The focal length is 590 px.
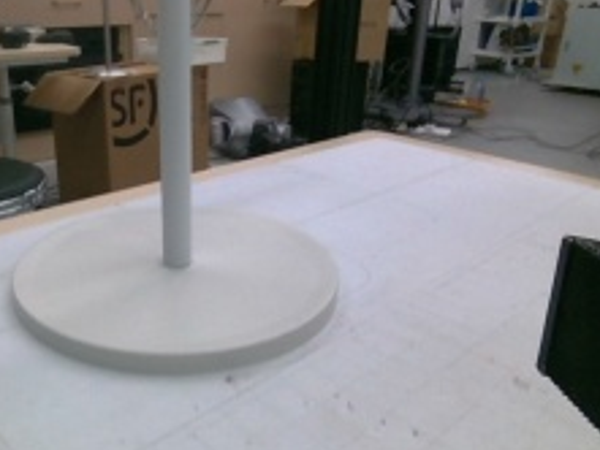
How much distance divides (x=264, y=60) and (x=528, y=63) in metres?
3.415

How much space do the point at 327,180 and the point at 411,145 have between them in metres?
0.196

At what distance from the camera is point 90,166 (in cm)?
189.9

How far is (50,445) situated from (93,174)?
1.792 metres

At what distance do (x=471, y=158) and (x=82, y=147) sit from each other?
4.892ft

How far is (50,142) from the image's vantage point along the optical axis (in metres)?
2.696

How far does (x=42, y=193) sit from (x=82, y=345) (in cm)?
99.2

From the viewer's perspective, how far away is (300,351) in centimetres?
32.4

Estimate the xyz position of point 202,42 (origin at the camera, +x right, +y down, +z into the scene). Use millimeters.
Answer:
(-352, -654, 2078)

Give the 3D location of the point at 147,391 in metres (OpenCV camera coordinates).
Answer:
(-0.074, 0.082, 0.280)

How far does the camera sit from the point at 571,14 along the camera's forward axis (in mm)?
5260

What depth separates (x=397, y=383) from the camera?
307 millimetres

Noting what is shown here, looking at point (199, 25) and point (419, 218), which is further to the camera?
point (199, 25)

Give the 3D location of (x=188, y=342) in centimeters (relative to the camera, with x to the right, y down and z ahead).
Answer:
(-5.8, 6.1, 30.0)

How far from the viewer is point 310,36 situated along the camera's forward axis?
3.291 metres

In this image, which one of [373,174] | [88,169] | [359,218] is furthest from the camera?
[88,169]

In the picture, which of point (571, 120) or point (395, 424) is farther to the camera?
point (571, 120)

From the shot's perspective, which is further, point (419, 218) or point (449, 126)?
point (449, 126)

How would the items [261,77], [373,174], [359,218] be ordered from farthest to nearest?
[261,77], [373,174], [359,218]

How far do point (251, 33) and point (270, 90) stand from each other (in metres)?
0.374

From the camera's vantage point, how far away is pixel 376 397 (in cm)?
29.6

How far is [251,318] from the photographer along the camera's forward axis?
330 millimetres

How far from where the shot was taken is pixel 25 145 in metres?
2.619
